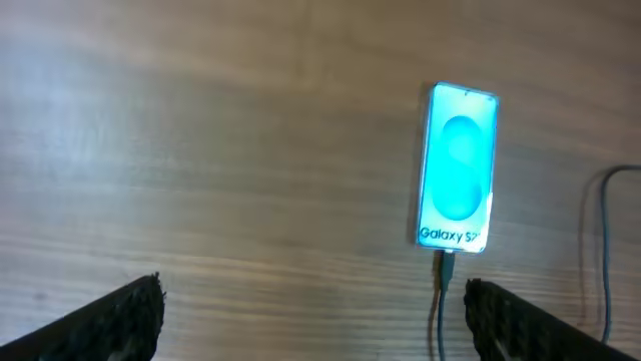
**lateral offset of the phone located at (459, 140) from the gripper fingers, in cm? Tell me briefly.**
Maybe 12.4 cm right.

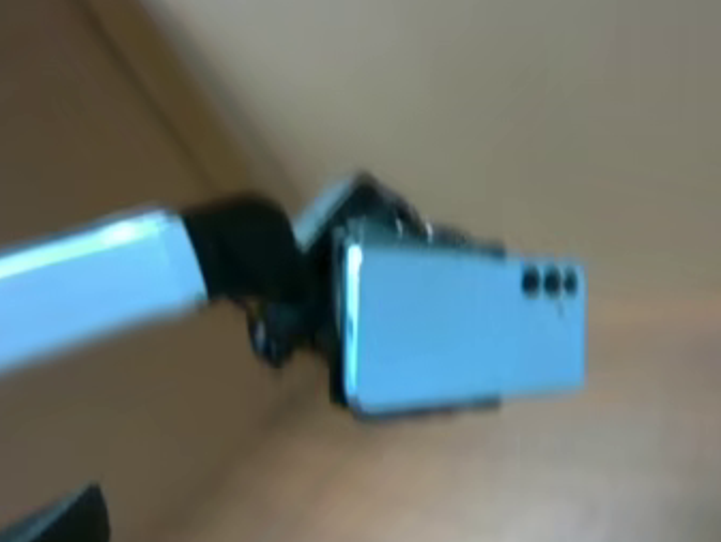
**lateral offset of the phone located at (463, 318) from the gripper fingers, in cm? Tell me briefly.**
Maybe 0.7 cm right.

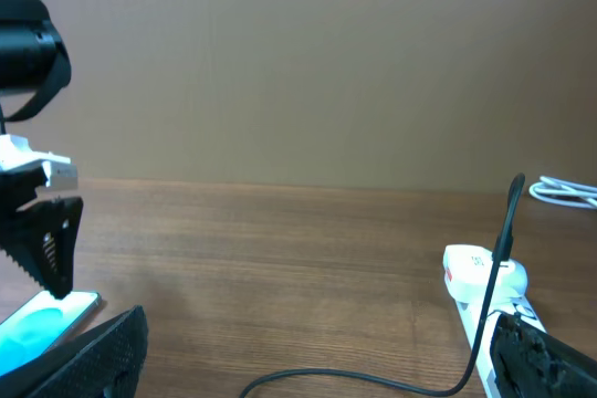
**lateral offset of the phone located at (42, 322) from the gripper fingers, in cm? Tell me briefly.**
Maybe 26.1 cm left.

